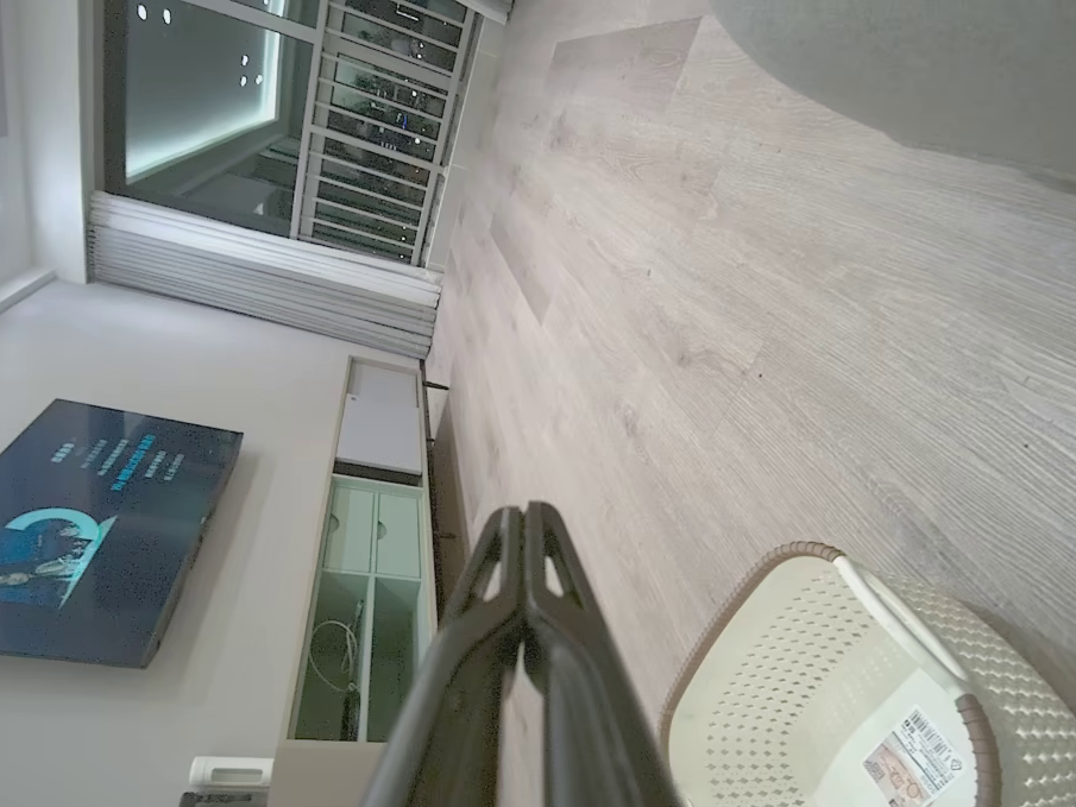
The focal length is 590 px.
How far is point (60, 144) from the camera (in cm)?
323.9
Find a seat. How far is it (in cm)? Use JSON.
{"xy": [867, 732], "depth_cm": 52.9}
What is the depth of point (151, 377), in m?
2.846
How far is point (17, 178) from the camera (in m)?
3.227
